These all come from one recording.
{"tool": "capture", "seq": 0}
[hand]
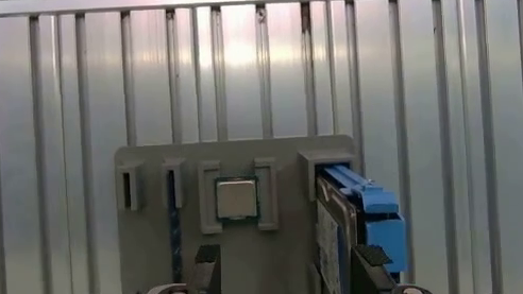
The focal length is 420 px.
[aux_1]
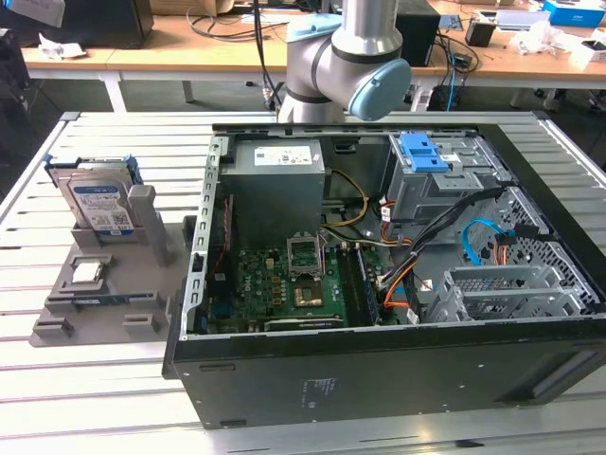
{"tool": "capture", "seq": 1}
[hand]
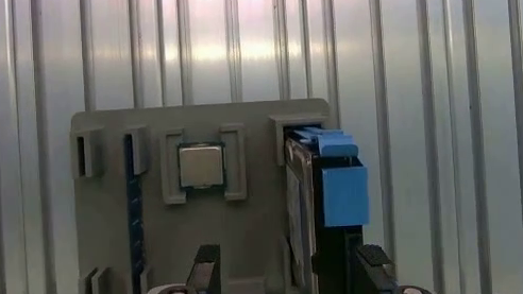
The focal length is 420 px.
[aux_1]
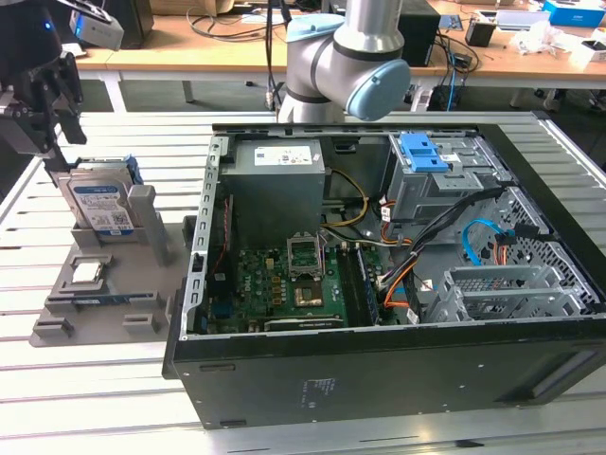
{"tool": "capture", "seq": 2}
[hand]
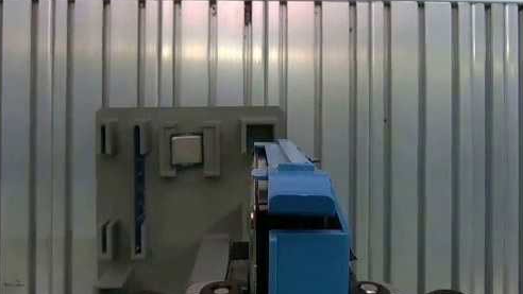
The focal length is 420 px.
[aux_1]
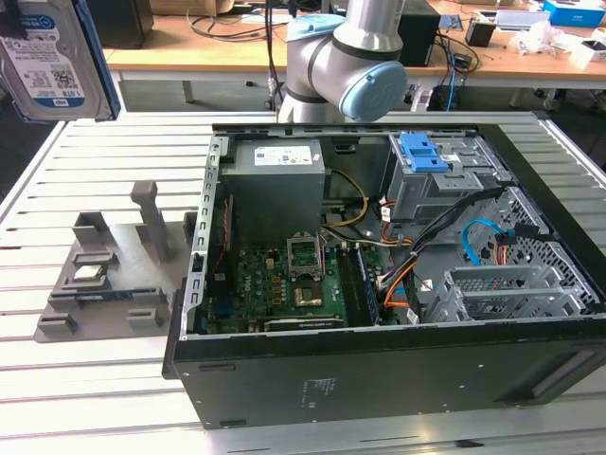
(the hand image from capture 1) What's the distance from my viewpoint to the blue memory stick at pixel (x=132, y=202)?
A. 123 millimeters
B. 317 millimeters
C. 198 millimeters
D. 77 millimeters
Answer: B
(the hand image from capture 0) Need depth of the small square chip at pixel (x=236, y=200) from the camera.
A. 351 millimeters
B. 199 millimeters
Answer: A
